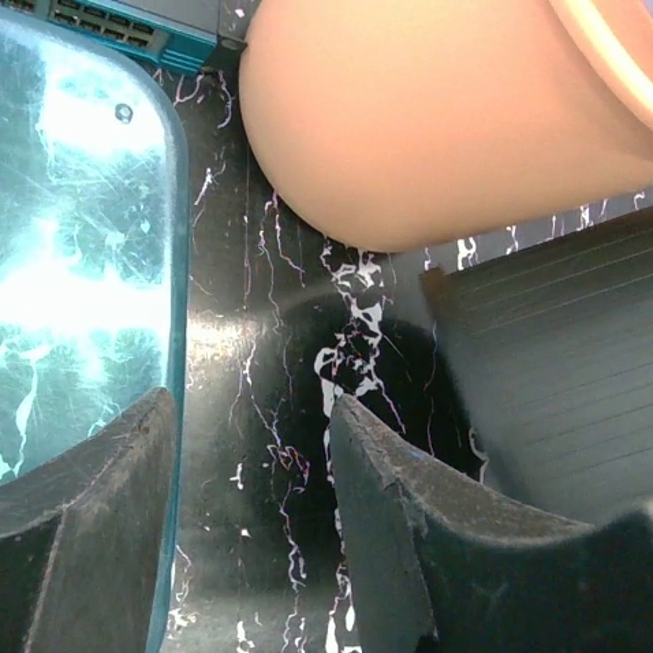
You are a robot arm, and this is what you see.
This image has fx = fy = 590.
**Question:** can u tell if the orange bucket at 429,123 is left or right of gripper
a) right
b) left
**Answer:** a

**Question:** What's the distance from my viewpoint to the orange bucket at 429,123?
a) 10 inches
b) 6 inches
c) 4 inches
**Answer:** a

